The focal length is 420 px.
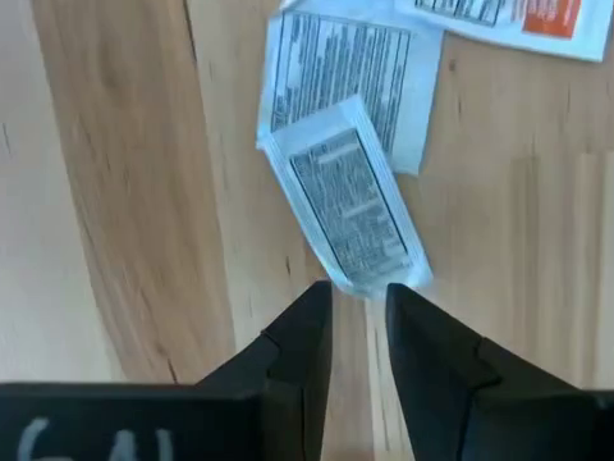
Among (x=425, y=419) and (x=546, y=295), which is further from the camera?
(x=546, y=295)

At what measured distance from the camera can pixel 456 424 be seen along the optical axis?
0.210 feet

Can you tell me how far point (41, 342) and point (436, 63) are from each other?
0.502ft

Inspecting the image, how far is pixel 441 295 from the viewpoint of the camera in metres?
0.133

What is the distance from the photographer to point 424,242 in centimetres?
13.0

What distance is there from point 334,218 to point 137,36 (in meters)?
0.077

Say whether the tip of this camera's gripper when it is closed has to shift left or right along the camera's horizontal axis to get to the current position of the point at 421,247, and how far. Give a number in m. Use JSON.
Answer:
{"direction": "right", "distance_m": 0.020}

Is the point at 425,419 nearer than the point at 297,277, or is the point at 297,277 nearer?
the point at 425,419

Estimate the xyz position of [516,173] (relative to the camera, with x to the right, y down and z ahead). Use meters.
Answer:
(0.065, -0.018, 0.124)

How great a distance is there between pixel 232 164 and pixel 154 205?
0.090 ft

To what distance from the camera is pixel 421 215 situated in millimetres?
128

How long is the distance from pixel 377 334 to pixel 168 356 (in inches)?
2.76

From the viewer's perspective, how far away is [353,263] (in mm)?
131

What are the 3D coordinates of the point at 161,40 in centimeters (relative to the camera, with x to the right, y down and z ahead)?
(-4.1, -5.4, 12.0)

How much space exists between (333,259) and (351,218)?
1.4 centimetres

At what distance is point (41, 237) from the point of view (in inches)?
5.22

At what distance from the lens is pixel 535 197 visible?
4.95 inches

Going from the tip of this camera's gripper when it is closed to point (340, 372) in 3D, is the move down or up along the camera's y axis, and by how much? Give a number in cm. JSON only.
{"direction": "down", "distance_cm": 2.8}

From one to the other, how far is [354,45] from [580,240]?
94 mm

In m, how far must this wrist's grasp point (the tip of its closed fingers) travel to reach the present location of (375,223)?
0.030

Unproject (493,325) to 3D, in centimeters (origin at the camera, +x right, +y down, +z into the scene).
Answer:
(6.2, 3.2, 13.5)

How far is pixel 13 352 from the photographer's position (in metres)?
0.141

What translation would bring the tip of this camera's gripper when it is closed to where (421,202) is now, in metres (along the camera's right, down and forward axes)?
(0.020, -0.029, 0.019)

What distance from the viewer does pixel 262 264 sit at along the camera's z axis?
133 millimetres

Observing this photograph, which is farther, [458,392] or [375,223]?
[375,223]
